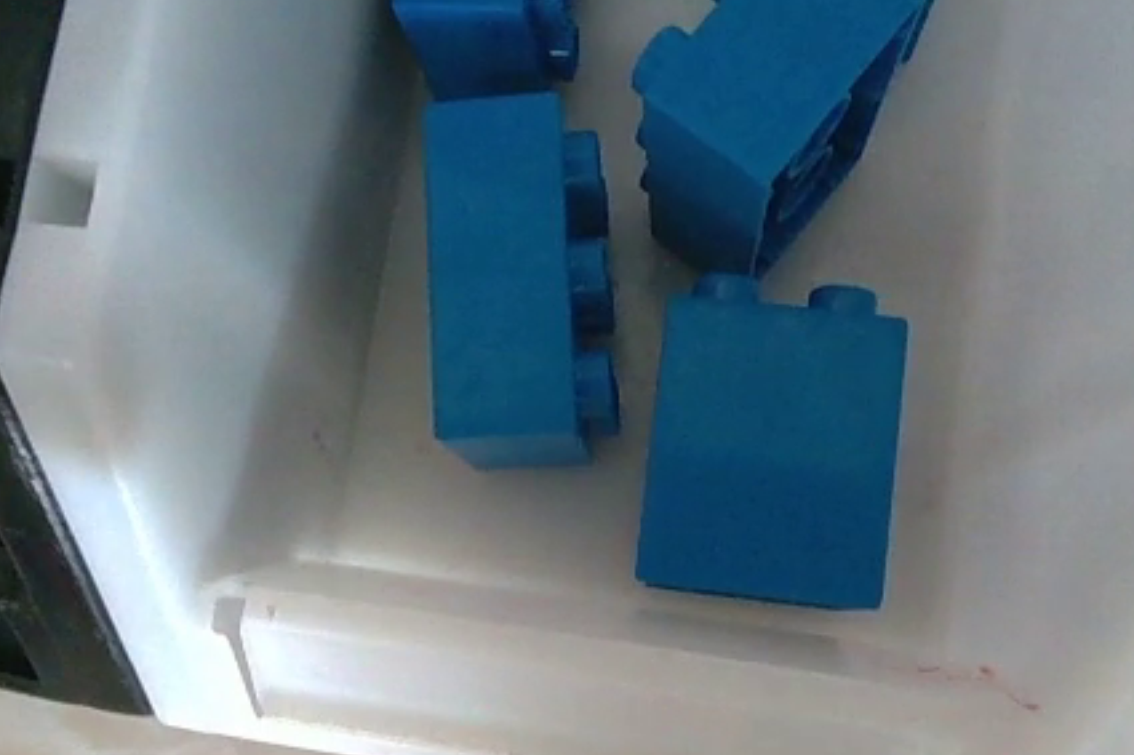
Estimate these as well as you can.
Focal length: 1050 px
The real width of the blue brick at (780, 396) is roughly 31 millimeters.
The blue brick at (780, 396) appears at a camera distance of 136 millimeters.
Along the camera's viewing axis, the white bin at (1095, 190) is 127 millimeters out.
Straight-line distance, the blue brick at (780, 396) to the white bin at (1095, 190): 45 millimeters.
